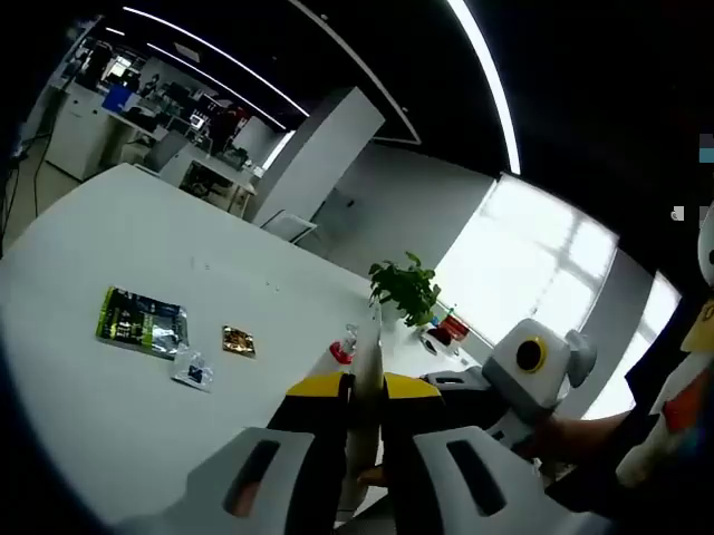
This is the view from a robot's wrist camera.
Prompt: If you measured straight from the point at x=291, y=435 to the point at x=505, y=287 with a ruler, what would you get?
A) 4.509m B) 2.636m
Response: B

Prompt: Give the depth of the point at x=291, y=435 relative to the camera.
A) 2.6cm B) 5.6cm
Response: B

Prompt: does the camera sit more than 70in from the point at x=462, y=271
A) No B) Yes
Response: B

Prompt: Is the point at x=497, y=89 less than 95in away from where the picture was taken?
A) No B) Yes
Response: B

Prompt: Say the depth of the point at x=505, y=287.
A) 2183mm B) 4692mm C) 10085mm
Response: A

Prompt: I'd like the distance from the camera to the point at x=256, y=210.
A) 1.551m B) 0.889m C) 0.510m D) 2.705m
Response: D

